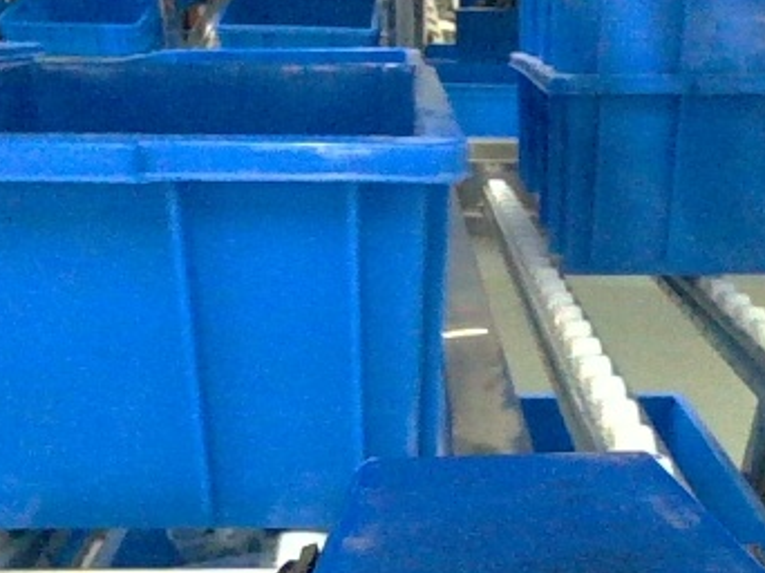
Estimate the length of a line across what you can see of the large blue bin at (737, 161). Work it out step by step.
True size: about 16.8 cm
Edge pixels: (732, 271), (742, 76)
Size in the image = sqrt((742 - 732)^2 + (271 - 76)^2) = 195 px
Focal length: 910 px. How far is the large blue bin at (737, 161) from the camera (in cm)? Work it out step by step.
Depth = focal length * true size / size in the image = 910 * 16.8 / 195 = 78.4 cm
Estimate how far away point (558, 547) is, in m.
0.087
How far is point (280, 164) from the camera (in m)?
0.326
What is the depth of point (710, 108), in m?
0.755
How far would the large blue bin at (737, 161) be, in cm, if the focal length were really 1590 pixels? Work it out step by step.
Depth = focal length * true size / size in the image = 1590 * 16.8 / 195 = 137.0 cm
